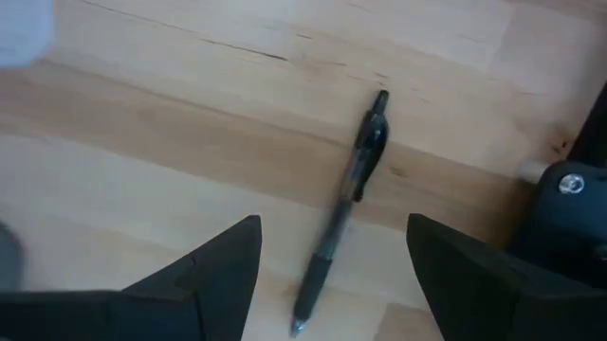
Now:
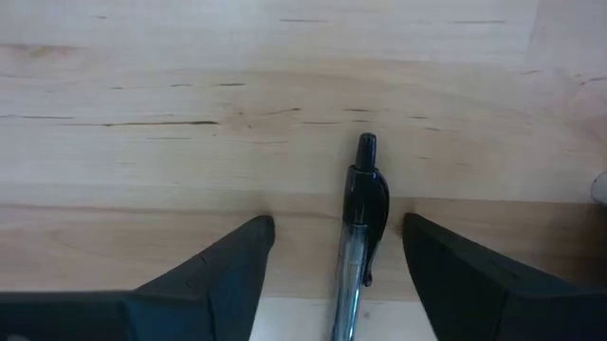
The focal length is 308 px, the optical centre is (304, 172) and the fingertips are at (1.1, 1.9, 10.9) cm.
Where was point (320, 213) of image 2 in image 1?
[336, 140]
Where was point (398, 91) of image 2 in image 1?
[408, 69]
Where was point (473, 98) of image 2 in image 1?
[454, 87]
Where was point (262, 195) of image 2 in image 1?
[300, 118]
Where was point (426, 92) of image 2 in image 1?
[425, 74]
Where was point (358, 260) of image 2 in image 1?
[356, 177]
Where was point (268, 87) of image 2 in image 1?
[327, 45]
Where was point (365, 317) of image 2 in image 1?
[351, 231]
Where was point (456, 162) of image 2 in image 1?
[436, 127]
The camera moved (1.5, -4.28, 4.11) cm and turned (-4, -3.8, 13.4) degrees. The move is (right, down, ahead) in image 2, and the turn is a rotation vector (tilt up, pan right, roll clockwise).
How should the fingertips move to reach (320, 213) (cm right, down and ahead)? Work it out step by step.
In image 1: (336, 140)
Lens distortion: small
Corrected for the turn = (336, 140) rotated by (4, 3.8, -13.4) degrees = (346, 109)
Parallax in y = 109 - 213 = -104 px
Pixels from centre = 109 - 172 = -63 px
Depth = (focal length × move down - pixels from centre × move ahead) / parallax = (308 × (-4.28) - (-63) × 4.11) / (-104) = (-1318.24 - (-258.93)) / (-104) = -1059.31 / (-104) = 10.2 cm
Right of the camera = (x - centre x) × depth / focal length = (320 - 304) × 10.2 / 308 = 0.5 cm
Down from the camera = (y - centre y) × depth / focal length = (213 - 172) × 10.2 / 308 = 1.4 cm
Offset = (right, down, depth) - fingertips = (0.5, 1.4, 10.2) - (1.1, 1.9, 10.9) = (-0.6, -0.5, -0.7) cm
Is that point where the fingertips would close? yes
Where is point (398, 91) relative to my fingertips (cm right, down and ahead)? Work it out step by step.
In image 1: (408, 69)
Lens distortion: small
Corrected for the turn = (408, 69) rotated by (4, 3.8, -13.4) degrees = (404, 17)
Parallax in y = 17 - 91 = -74 px
Pixels from centre = 17 - 172 = -155 px
Depth = (focal length × move down - pixels from centre × move ahead) / parallax = (308 × (-4.28) - (-155) × 4.11) / (-74) = (-1318.24 - (-637.05)) / (-74) = -681.19 / (-74) = 9.2 cm
Right of the camera = (x - centre x) × depth / focal length = (398 - 304) × 9.2 / 308 = 2.8 cm
Down from the camera = (y - centre y) × depth / focal length = (91 - 172) × 9.2 / 308 = -2.4 cm
Offset = (right, down, depth) - fingertips = (2.8, -2.4, 9.2) - (1.1, 1.9, 10.9) = (1.7, -4.3, -1.7) cm
Is that point where the fingertips would close? no
